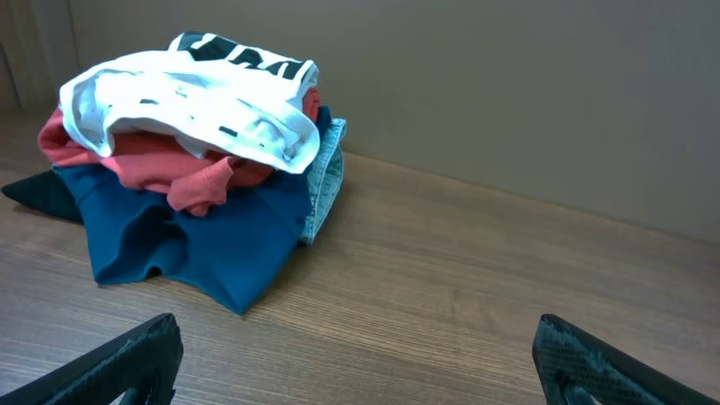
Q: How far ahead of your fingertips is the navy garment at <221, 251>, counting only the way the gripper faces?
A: Approximately 18.3 centimetres.
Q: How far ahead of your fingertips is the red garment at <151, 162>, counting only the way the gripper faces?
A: Approximately 20.0 centimetres.
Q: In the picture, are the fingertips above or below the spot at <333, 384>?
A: The fingertips appear above the spot at <333, 384> in the picture.
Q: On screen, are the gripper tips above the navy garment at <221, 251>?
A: No.
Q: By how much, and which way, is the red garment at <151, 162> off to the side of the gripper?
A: Should be 16.4 centimetres to the left.
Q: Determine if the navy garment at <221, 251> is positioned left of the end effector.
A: Yes
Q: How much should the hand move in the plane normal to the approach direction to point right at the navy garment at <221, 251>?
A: It's 11.5 centimetres to the left and 9.7 centimetres down in the gripper's frame.
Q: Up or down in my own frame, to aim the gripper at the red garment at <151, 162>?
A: In the end effector's frame, pointing straight at the red garment at <151, 162> requires the gripper to move down.
